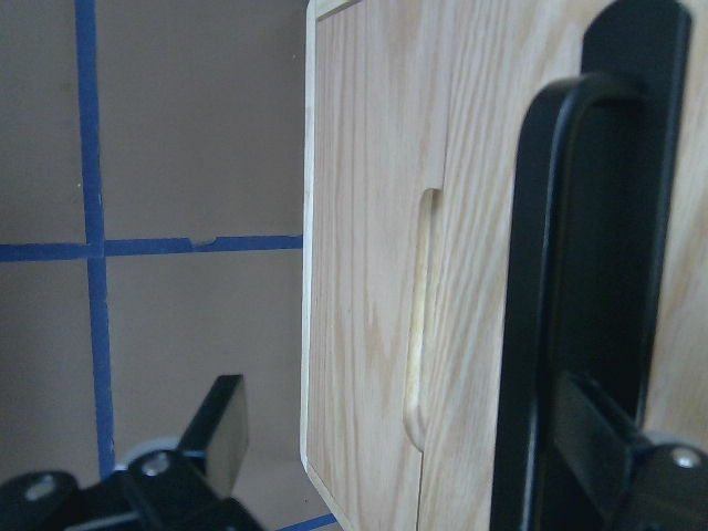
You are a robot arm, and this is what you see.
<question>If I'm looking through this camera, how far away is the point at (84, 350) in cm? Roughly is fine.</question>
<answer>31 cm.</answer>
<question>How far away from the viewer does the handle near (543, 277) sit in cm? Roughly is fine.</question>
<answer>13 cm.</answer>
